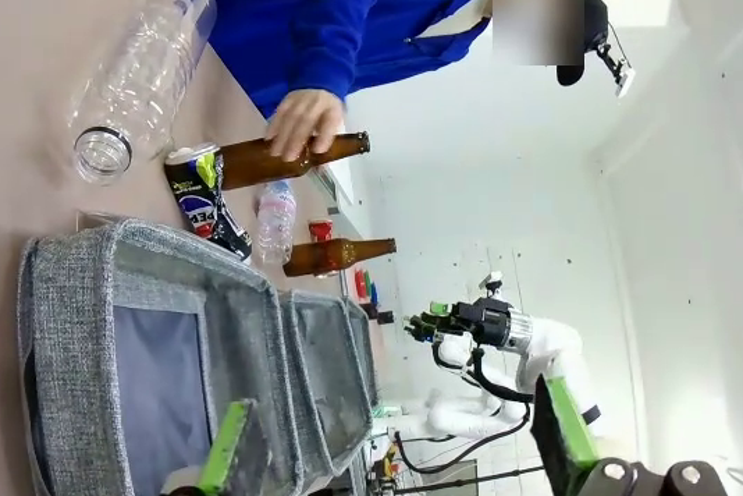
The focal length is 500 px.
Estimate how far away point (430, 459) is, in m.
2.385
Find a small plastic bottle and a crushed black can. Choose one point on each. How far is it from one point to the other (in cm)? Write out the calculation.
Small plastic bottle: pixel (276, 216), depth ≈ 71.2 cm
Crushed black can: pixel (192, 169), depth ≈ 45.4 cm
Offset across the image ≈ 3.8 cm
Depth offset = 71.2 - 45.4 = 25.8 cm
Distance = √(offset across the image² + depth offset²) = √(3.8² + 25.8²) = 26.1 cm
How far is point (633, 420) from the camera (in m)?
3.243
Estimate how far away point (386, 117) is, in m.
3.001
